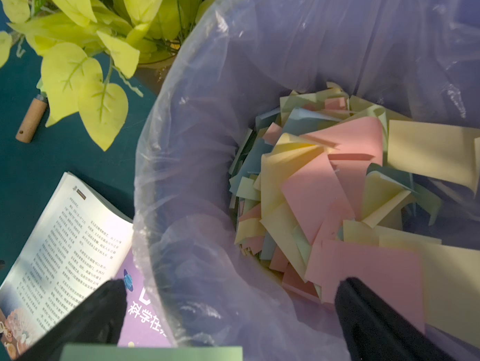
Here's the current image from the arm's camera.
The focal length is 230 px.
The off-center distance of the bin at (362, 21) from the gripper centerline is 96 mm right.
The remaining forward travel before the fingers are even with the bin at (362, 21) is 130 mm.
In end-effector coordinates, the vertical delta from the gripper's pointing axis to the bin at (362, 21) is 99 mm up.
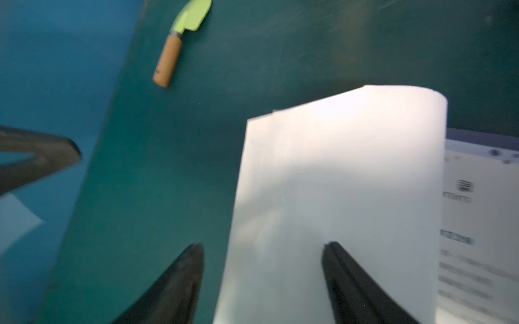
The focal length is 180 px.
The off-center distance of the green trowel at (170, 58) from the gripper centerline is 156 mm left.
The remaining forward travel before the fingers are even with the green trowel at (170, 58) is 284 mm.
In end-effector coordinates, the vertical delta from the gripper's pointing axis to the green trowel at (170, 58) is 86 mm up.
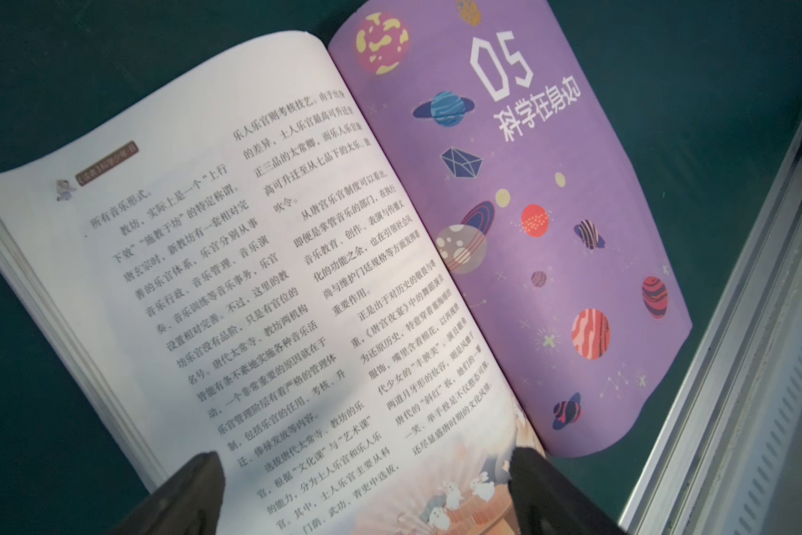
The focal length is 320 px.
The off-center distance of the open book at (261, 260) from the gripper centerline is 46 mm left.
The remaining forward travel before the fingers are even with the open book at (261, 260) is 61 mm.
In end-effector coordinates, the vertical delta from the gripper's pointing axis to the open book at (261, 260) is 25 mm up.
